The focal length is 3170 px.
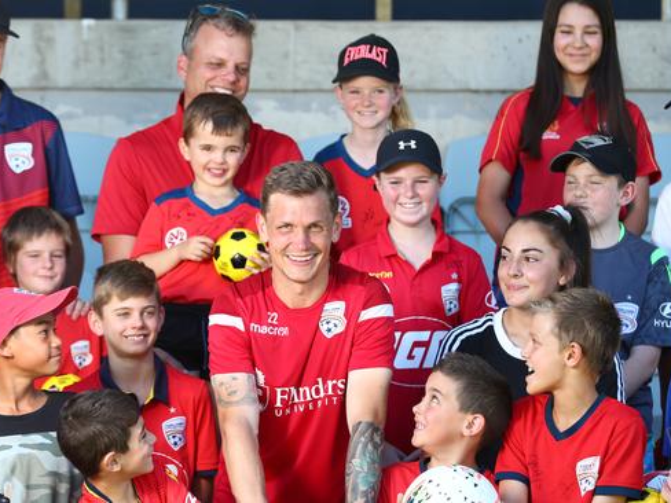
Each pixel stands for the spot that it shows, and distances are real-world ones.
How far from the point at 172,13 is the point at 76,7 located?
54 cm

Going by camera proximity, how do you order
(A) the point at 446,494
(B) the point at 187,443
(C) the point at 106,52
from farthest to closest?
(C) the point at 106,52
(B) the point at 187,443
(A) the point at 446,494

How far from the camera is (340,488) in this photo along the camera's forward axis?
1149 cm

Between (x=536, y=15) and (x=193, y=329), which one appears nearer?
(x=193, y=329)

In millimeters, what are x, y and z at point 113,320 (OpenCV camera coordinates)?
(-834, 261, 11912)

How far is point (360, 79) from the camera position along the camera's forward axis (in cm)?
1367

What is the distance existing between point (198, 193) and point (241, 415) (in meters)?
2.08

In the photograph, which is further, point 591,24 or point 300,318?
point 591,24

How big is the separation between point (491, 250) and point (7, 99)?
4016 mm

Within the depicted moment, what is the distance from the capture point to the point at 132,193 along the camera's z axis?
1336cm

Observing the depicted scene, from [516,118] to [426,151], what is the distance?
1.24 meters

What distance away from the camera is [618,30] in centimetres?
1704

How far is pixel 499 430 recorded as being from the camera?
1110 cm

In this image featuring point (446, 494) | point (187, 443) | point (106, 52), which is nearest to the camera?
point (446, 494)

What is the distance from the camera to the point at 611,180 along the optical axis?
12.9 meters

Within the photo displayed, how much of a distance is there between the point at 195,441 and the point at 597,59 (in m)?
2.88

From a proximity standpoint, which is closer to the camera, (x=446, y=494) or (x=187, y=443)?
(x=446, y=494)

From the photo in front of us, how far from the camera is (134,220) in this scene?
1335cm

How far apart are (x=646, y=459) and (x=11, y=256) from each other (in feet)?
9.12

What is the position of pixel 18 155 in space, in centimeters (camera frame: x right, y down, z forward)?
(-136, -41, 1364)

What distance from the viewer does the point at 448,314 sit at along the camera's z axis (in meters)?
12.6

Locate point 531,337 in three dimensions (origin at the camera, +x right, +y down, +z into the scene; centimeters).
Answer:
(69, 30, 1115)

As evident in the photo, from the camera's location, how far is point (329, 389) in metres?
11.3
